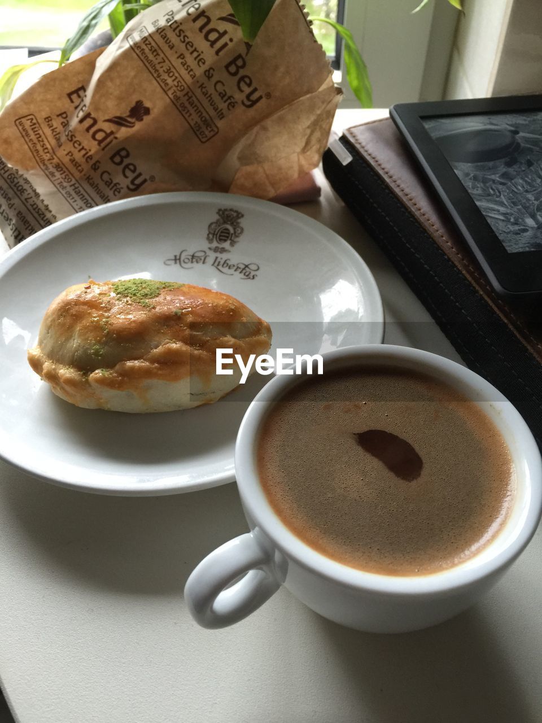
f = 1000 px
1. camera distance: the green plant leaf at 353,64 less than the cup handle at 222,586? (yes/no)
No.
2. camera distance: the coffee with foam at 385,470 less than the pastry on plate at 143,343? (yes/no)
Yes.
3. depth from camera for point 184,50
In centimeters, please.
50.8 cm.
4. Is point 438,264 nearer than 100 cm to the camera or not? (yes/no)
Yes.
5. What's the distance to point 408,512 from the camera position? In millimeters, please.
332 mm.
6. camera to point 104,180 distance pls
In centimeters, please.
54.7 cm.
